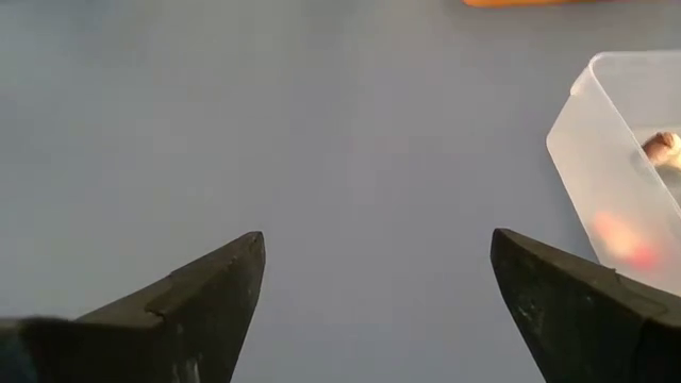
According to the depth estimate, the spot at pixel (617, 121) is seven inches from the camera.
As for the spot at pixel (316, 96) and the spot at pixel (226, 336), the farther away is the spot at pixel (316, 96).
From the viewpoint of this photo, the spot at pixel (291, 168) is ten inches away.
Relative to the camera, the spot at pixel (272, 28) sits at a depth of thirteen inches.
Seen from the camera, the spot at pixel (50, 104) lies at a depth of eleven inches.
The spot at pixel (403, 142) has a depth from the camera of ten inches.
